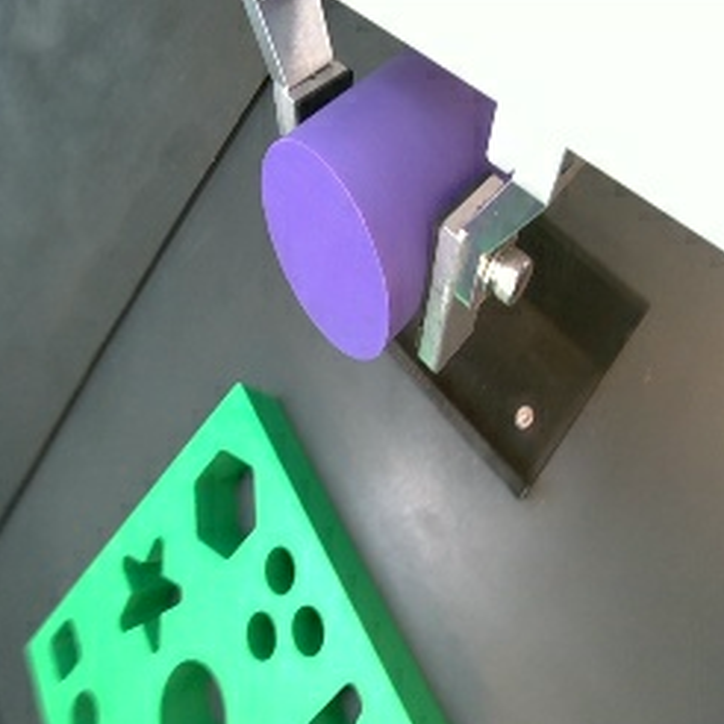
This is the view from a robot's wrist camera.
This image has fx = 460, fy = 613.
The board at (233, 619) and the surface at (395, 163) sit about 24.8 centimeters from each other.
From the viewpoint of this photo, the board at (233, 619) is 28.5 centimeters away.
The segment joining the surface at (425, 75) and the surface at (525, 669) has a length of 25.6 centimeters.
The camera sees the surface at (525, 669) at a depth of 27.3 centimeters.
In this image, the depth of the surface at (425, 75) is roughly 13.0 centimeters.
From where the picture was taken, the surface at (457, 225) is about 10.5 centimeters away.
